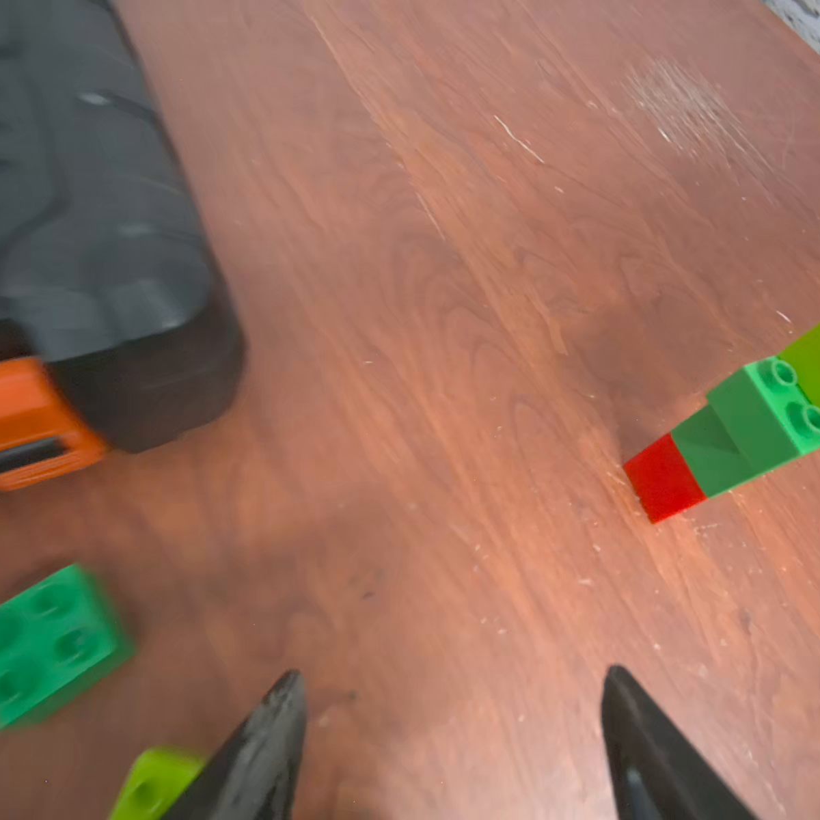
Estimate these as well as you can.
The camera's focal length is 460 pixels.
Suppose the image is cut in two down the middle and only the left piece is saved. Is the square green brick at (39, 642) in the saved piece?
Yes.
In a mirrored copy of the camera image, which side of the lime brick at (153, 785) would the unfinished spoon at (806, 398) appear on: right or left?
Left.
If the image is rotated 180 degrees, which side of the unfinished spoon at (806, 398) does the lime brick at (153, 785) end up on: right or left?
Right.
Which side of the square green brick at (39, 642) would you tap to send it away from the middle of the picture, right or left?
Right.
